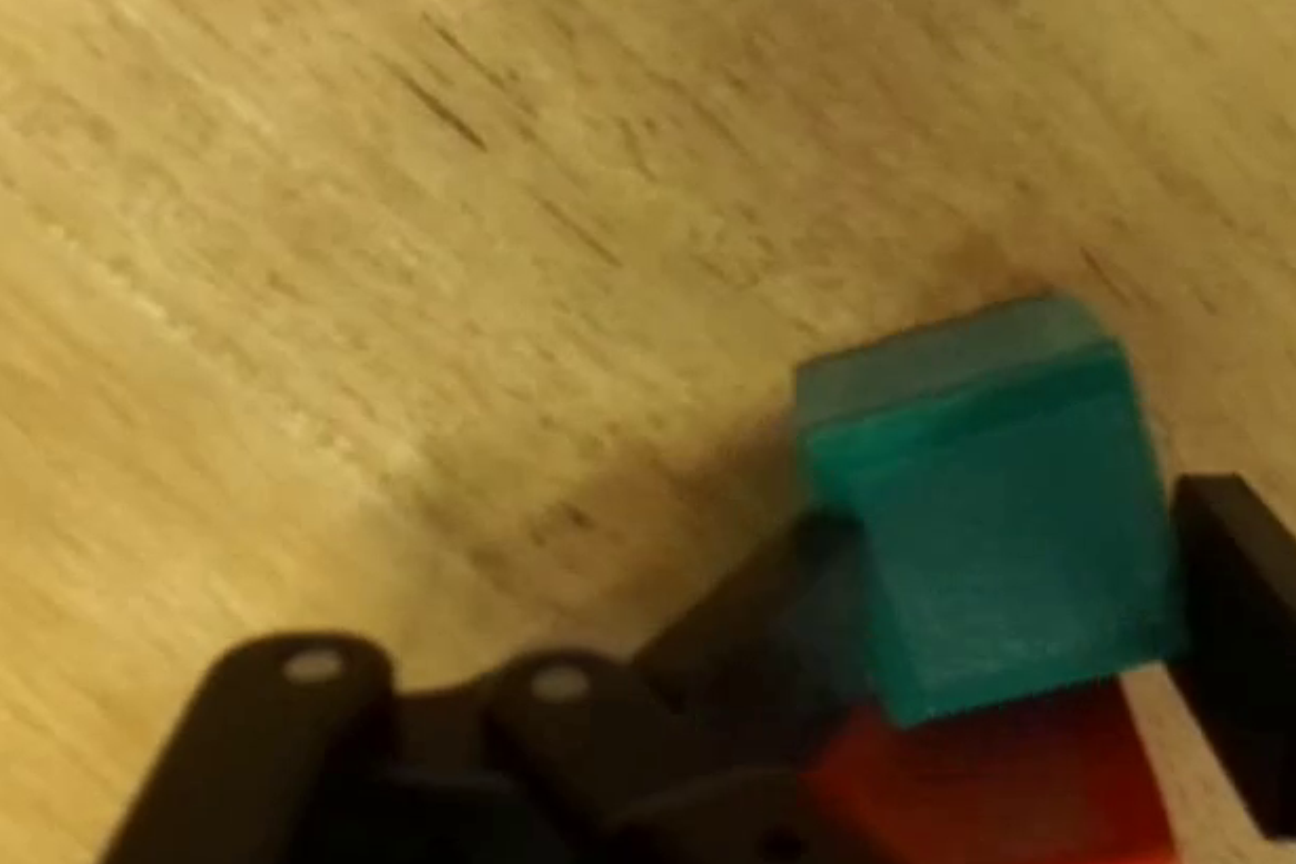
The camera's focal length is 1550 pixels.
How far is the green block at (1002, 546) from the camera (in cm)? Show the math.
Real size ≈ 4.2 cm
Edge pixels: (937, 324), (1045, 692)
Size in pixels = √((1045 - 937)² + (692 - 324)²) = 384 px
Distance = focal length × real size / size in pixels = 1550 × 4.2 / 384 = 17.0 cm
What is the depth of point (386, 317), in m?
0.18
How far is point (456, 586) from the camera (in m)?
0.19
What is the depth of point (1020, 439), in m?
0.15
